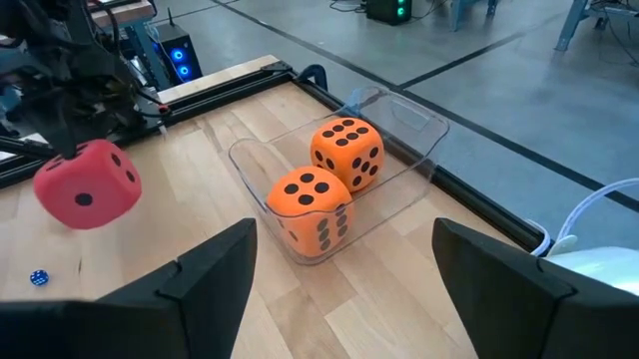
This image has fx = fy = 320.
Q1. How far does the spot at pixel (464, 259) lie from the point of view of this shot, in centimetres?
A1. Roughly 9 cm

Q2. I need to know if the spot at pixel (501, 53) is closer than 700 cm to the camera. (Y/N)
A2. Y

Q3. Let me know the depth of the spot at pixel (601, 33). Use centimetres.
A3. Roughly 271 cm

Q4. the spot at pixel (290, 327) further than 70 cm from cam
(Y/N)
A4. N

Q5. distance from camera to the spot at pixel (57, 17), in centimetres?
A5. Roughly 40 cm

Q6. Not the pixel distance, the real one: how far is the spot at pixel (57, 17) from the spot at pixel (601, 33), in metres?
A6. Roughly 3.72 m

